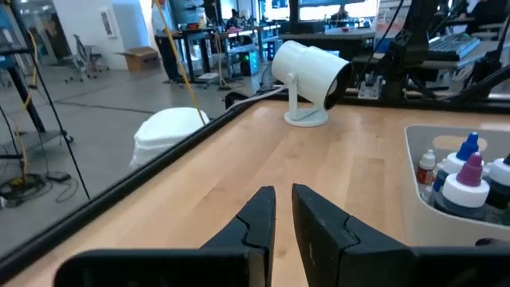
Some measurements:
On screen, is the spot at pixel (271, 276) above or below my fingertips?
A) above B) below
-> B
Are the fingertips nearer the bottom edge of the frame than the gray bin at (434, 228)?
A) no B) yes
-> A
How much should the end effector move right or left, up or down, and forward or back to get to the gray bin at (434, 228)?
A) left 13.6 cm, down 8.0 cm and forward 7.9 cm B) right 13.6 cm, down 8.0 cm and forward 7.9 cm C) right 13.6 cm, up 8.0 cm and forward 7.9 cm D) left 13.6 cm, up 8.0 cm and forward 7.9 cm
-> B
